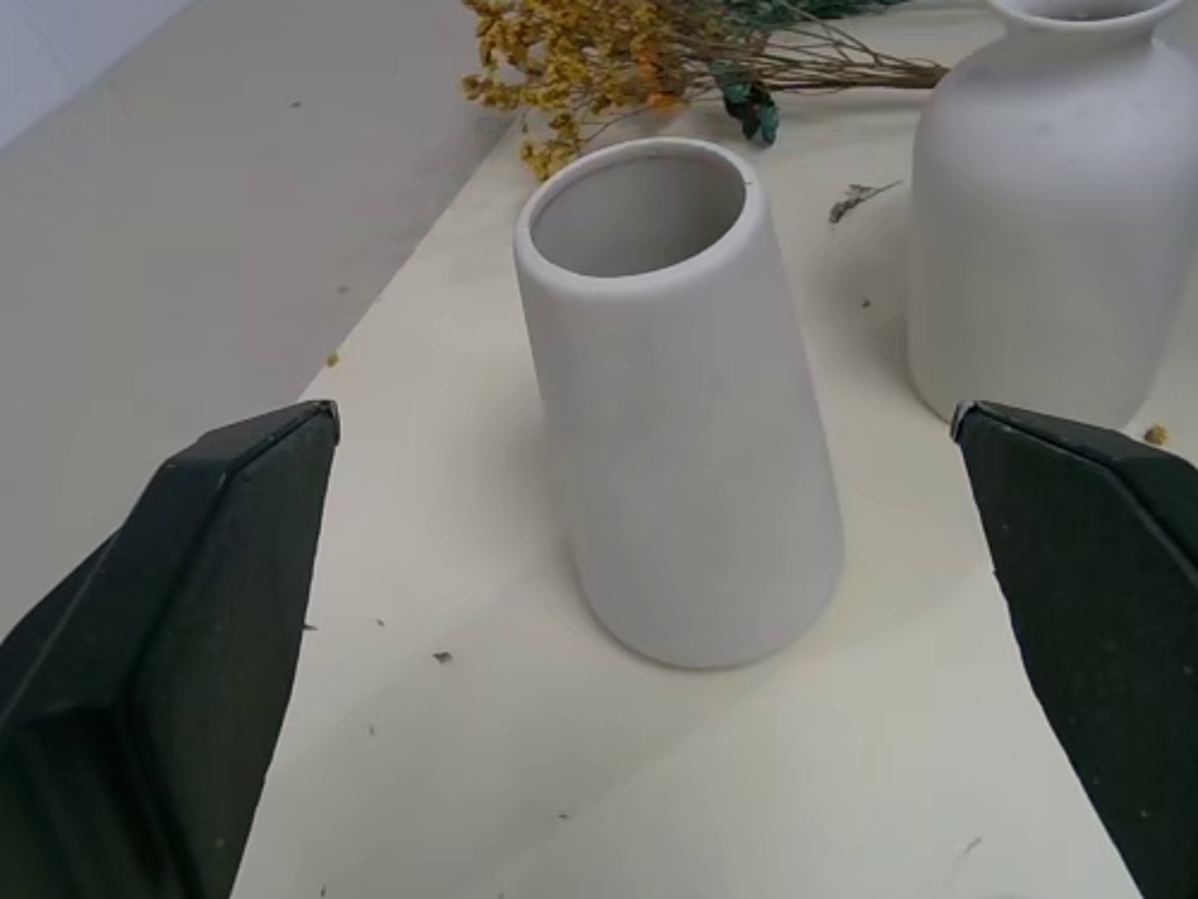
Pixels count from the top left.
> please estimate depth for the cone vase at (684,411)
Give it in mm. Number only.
203
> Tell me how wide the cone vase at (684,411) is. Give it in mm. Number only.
65
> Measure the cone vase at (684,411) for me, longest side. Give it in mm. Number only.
144
